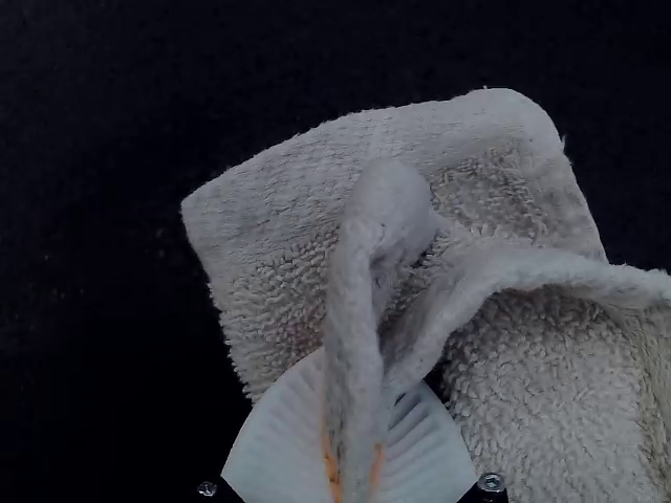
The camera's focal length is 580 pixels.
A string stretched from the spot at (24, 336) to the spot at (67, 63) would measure 3.8 inches.
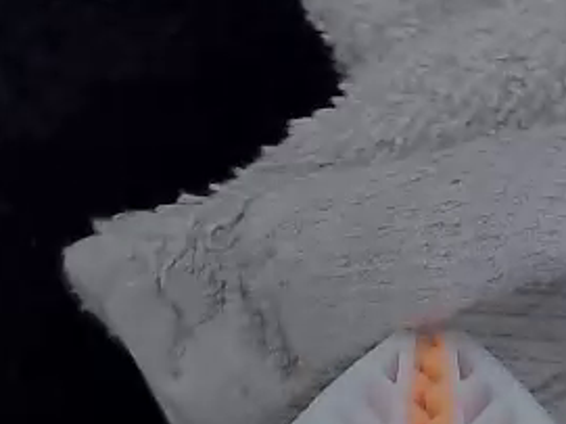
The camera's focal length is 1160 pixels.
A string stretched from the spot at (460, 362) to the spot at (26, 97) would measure 4.4 inches.
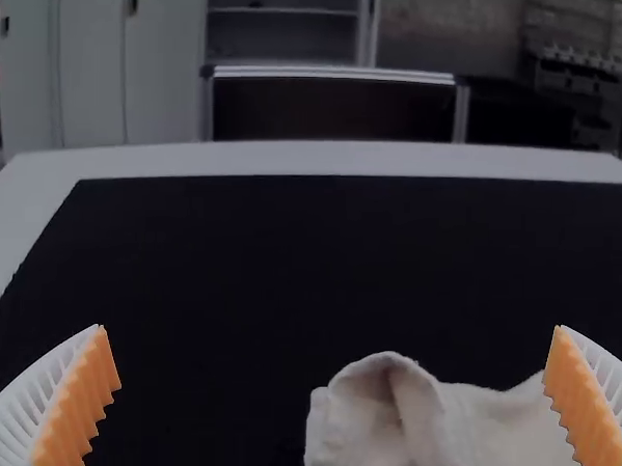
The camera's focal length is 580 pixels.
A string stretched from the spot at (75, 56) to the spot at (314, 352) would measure 136.1 inches.
